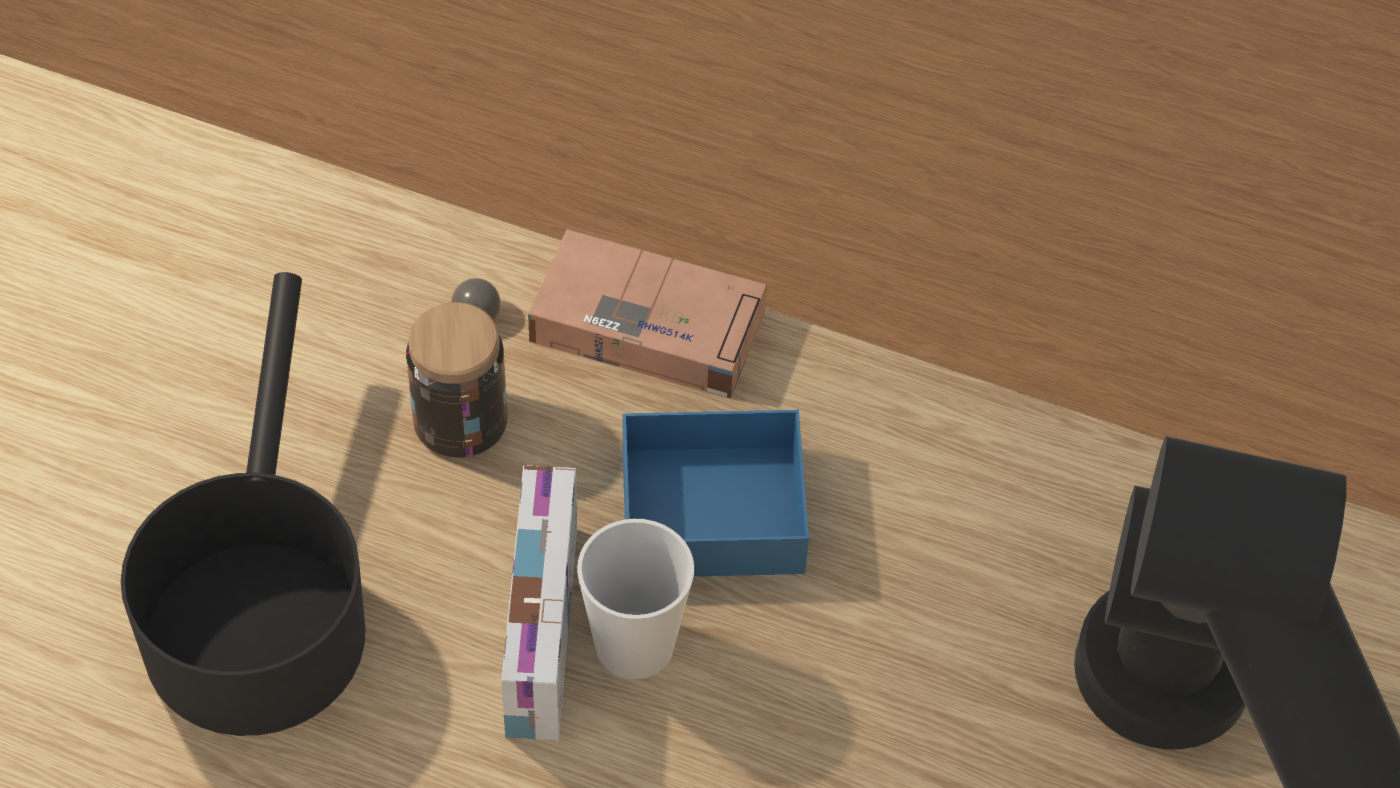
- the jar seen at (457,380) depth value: 2.03 m
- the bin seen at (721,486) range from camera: 2.10 m
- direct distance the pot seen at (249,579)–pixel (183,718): 0.12 m
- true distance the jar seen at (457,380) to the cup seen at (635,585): 0.20 m
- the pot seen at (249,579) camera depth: 2.04 m
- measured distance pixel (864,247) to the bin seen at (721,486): 1.05 m
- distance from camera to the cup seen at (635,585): 2.01 m
